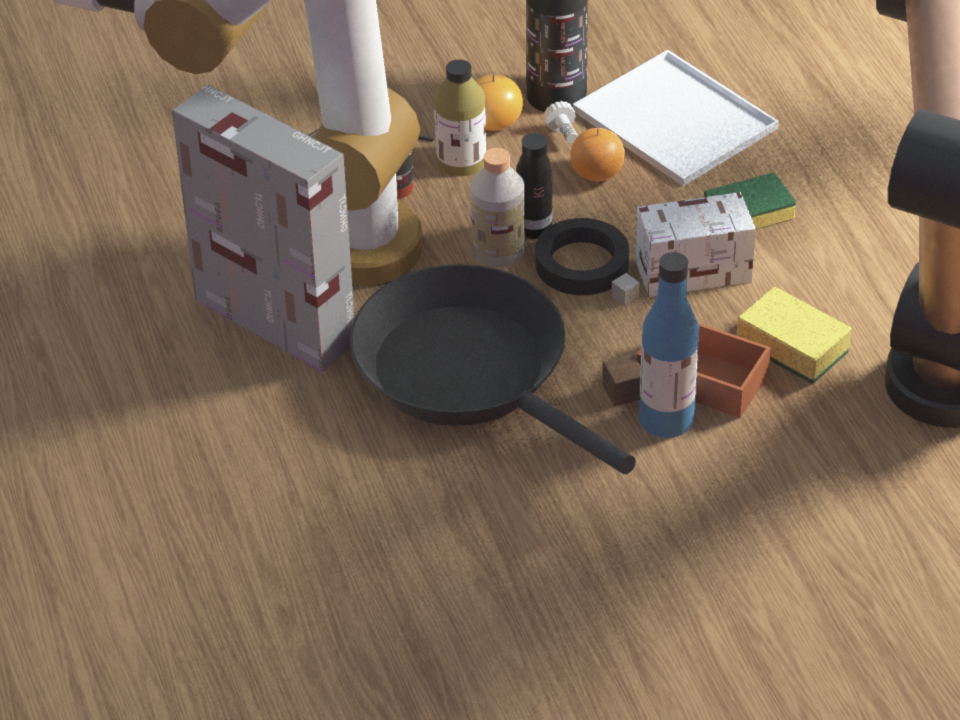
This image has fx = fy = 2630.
Input: Could you tell me how far apart the box at <266, 225> and the bottle at <460, 121> really are? Report lengths in m. Round it.
Output: 0.4 metres
Input: distance between the bolt at <561, 120> and the spot at pixel <677, 51>? Report lengths in m. Round it.
Output: 0.2 metres
Input: please estimate depth for the spot at pixel <433, 152>
Report lengths in m. Round it.
Output: 3.2 metres
Input: Camera-to-box at <266, 225> range? Report lengths in m. Round it.
Output: 2.9 metres
Input: Estimate how far from the lens the bolt at <561, 120> is. Report lengths in m. Round it.
Output: 3.2 metres
Input: How far into the scene is the spot at pixel <85, 234>, counting from the camera? Report lengths in m. Round it.
Output: 3.1 metres
Input: 4.9 metres — is the bottle at <460, 121> closer than that to the camera?
Output: yes
Input: Need to know the nearer one: the spot at pixel <673, 544> or the spot at pixel <677, 51>.
Output: the spot at pixel <673, 544>
